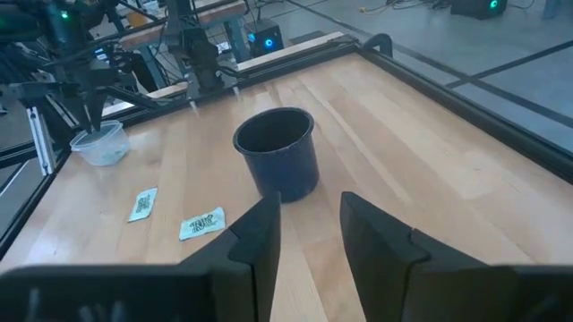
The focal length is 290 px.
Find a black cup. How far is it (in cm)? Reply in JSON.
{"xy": [278, 153], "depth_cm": 32.1}
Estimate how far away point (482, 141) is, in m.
0.383
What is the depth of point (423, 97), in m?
0.495
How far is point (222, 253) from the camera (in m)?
0.061
